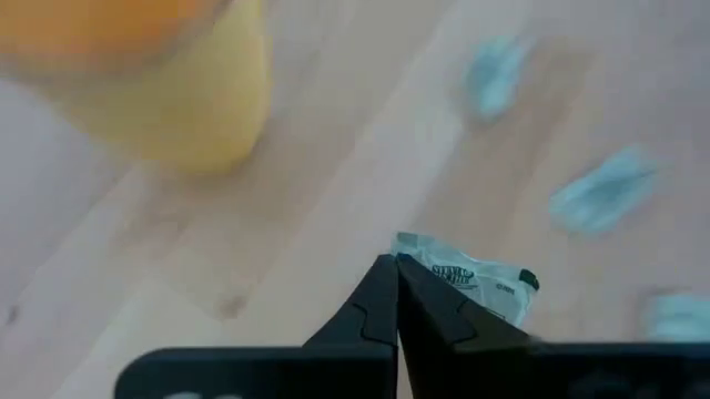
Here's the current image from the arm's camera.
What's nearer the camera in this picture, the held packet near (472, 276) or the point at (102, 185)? The held packet near (472, 276)
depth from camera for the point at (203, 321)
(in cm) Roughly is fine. 17 cm
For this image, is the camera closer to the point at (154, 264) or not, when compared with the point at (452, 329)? No
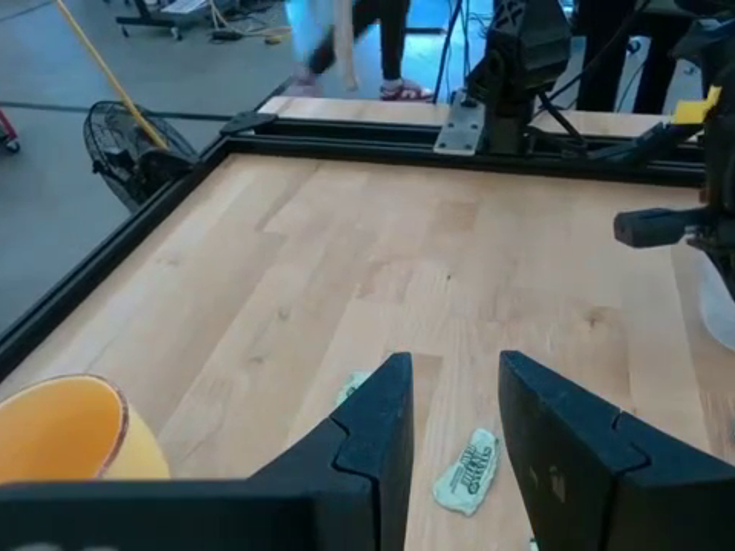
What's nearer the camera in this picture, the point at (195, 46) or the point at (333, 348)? The point at (333, 348)
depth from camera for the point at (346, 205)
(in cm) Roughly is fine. 56 cm
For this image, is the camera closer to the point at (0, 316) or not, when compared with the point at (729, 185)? No
